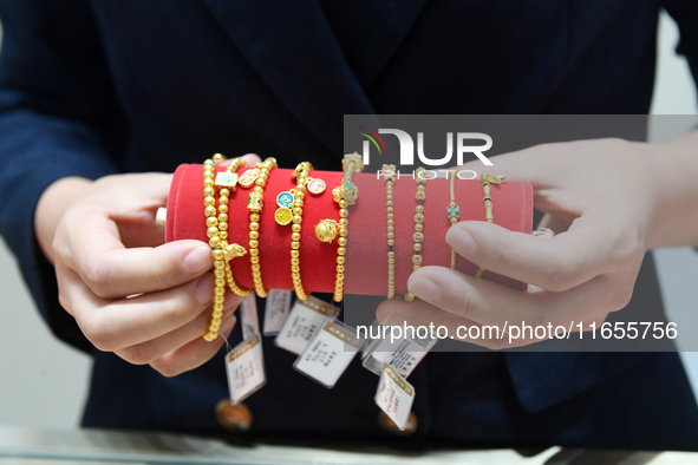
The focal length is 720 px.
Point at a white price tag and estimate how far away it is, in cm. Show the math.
Position in the image: (328, 353)
Edges: (310, 377), (350, 328)
Size in the image = √((350 - 310)² + (377 - 328)²) = 63 px
Real size ≈ 3.2 cm
Distance from the camera = focal length × real size / size in the image = 720 × 3.2 / 63 = 36.6 cm
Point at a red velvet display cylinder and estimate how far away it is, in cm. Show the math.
Position in the image: (360, 228)
Edges: (165, 228), (530, 228)
Size in the image = 530 - 165 = 365 px
Real size ≈ 15.9 cm
Distance from the camera = focal length × real size / size in the image = 720 × 15.9 / 365 = 31.4 cm
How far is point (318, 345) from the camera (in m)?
0.363
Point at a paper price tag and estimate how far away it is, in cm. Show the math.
Position in the image: (245, 369)
Edges: (239, 403), (254, 335)
Size in the image = √((254 - 239)² + (403 - 335)²) = 70 px
Real size ≈ 3.6 cm
Distance from the camera = focal length × real size / size in the image = 720 × 3.6 / 70 = 37.0 cm
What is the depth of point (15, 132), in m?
0.435
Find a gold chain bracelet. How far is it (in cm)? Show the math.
Position in the image: (220, 234)
Edges: (215, 338), (217, 154)
Size in the image = √((217 - 215)² + (338 - 154)²) = 184 px
Real size ≈ 8.0 cm
Distance from the camera = focal length × real size / size in the image = 720 × 8.0 / 184 = 31.3 cm
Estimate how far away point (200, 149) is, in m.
0.418
